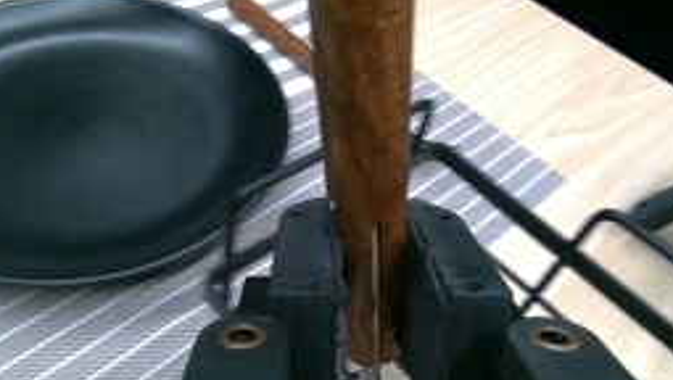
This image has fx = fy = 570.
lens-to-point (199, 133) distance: 32 cm
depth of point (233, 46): 34 cm
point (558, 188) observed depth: 35 cm
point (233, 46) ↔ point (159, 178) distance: 10 cm
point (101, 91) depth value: 32 cm
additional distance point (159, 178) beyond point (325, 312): 22 cm
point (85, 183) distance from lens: 28 cm
